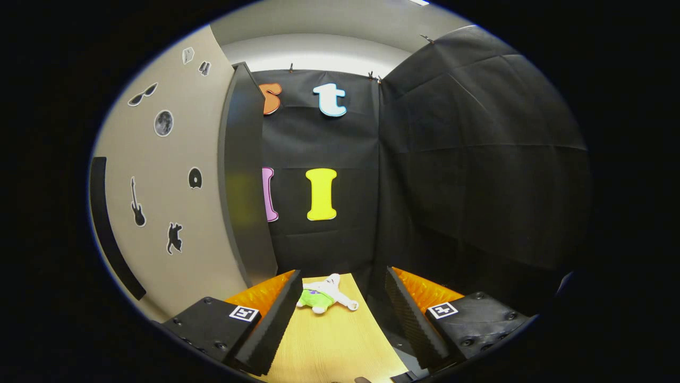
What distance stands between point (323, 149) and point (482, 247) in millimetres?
824

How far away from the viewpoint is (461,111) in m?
0.401

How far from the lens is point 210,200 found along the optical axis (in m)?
0.254

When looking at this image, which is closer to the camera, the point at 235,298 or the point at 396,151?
the point at 235,298

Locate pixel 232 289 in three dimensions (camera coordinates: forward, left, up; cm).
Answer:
(26.1, 23.9, -23.3)

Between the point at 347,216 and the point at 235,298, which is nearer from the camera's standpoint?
the point at 235,298

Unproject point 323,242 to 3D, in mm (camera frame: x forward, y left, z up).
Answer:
(885, 96, -287)

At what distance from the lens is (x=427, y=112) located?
0.551 metres

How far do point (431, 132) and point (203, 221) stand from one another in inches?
29.69

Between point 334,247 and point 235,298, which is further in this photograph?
point 334,247

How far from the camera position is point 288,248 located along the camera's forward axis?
825mm

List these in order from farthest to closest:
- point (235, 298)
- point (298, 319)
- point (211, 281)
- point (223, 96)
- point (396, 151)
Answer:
1. point (396, 151)
2. point (298, 319)
3. point (223, 96)
4. point (211, 281)
5. point (235, 298)

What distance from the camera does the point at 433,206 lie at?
580mm

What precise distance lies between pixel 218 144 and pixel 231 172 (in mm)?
82

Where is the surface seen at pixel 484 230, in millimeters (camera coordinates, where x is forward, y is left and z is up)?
(374, -435, -121)

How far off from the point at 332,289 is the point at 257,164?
1.886 ft

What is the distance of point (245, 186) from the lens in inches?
16.45

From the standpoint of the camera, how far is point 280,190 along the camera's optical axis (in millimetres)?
780

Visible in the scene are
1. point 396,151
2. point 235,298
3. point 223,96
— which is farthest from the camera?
point 396,151

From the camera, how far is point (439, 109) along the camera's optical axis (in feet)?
1.607

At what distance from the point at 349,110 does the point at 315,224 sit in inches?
28.38

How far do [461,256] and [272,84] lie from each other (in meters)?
1.245

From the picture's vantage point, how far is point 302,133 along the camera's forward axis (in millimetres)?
780
